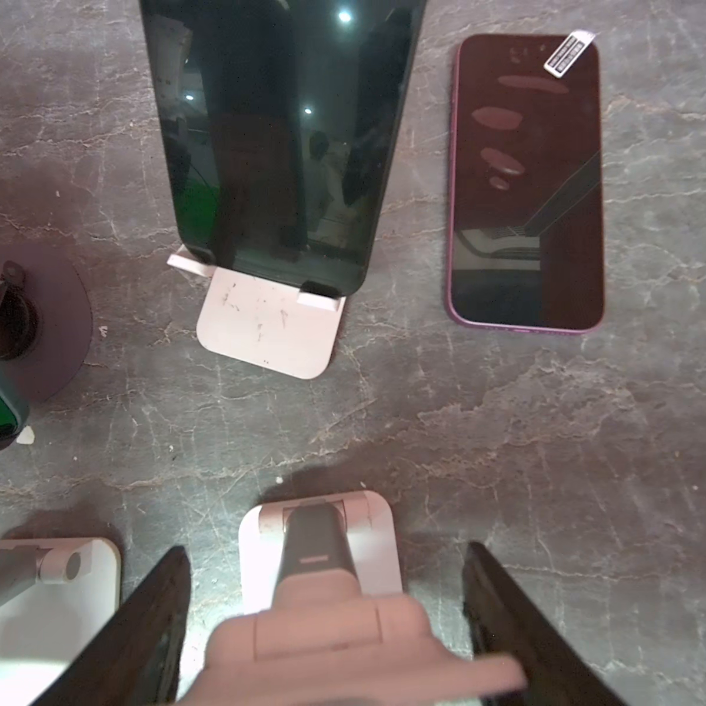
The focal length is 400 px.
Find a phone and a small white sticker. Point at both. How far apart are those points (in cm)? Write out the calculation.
Phone: at (527, 197), depth: about 19.5 cm
Small white sticker: at (578, 40), depth: about 20.6 cm
Offset across the image: about 8.7 cm
Depth offset = 20.6 - 19.5 = 1.1 cm
Total distance = sqrt(offset across the image^2 + depth offset^2) = sqrt(8.7^2 + 1.1^2) = 8.8 cm
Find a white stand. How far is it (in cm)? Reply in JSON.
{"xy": [268, 325], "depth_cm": 19.1}
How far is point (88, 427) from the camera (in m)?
0.193
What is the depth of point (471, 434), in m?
0.182
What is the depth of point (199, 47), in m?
0.105
